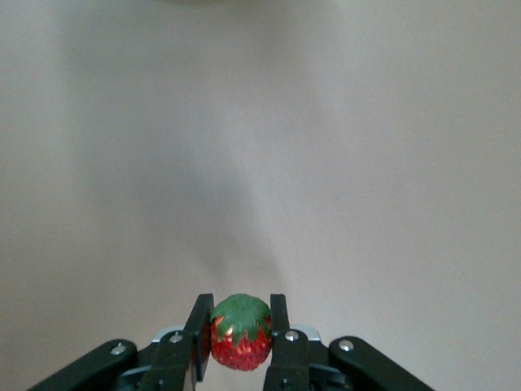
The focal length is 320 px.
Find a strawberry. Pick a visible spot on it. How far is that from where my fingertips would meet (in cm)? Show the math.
Where the fingertips would meet: at (241, 311), depth ≈ 16.4 cm
Strawberry: at (241, 319), depth ≈ 12.6 cm
Forward = object depth - fingertip depth = 12.6 - 16.4 = -3.8 cm
Right of the fingertips ≈ 0.2 cm
Down from the fingertips ≈ -1.0 cm
Total distance = √(forward² + right² + down²) = √((-3.8)² + 0.2² + (-1.0)²) = 3.9 cm
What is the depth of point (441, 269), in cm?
22.5
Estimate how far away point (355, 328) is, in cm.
21.4
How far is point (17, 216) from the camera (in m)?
0.220
